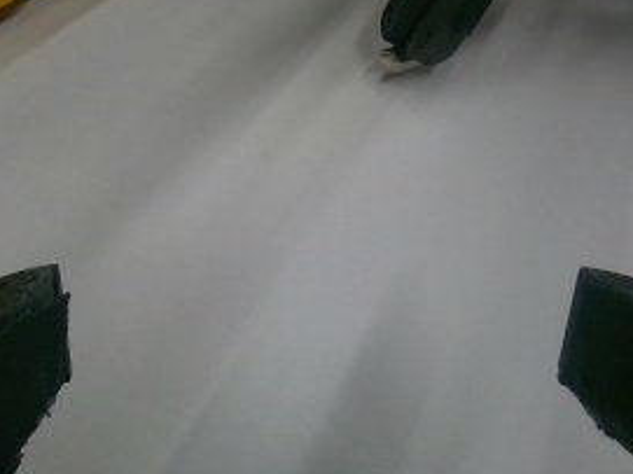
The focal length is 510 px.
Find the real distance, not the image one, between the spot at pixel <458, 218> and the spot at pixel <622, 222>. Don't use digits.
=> Seven centimetres
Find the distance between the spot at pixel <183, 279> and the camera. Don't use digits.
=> Sixteen centimetres
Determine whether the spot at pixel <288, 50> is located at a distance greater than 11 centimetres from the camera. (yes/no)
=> Yes
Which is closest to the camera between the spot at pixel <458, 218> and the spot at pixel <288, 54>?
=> The spot at pixel <458, 218>
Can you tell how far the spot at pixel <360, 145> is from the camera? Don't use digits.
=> Twenty-one centimetres
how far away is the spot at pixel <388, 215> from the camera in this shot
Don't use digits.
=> Nineteen centimetres
